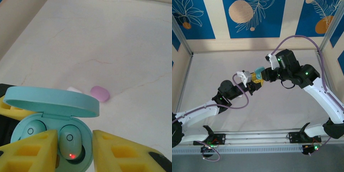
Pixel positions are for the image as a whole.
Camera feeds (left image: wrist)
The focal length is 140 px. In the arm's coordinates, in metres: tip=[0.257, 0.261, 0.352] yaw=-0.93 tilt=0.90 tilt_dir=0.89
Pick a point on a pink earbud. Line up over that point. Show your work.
Pink earbud: pixel (99, 94)
Spot straight below the gripper: (74, 136)
Gap right in the image ≈ -0.017 m (as if seen from straight overhead; perspective puts the point's pixel right of the landing spot)
Gap up in the image ≈ 0.138 m
Image right, in the arm's axes = (cos(yaw), sin(yaw)) = (cos(-0.93), sin(-0.93)) = (0.598, -0.802)
Image up, in the arm's axes = (-sin(yaw), cos(yaw)) = (0.802, 0.598)
Move = gap right · image right + gap up · image up = -0.017 · (0.598, -0.802) + 0.138 · (0.802, 0.598) = (0.101, 0.096) m
Target = tip + move = (0.257, 0.261) + (0.101, 0.096) = (0.358, 0.357) m
Length of the move = √(0.101² + 0.096²) = 0.139 m
Lined up before moving (within 0.02 m)? 0.139 ≥ 0.02, so no
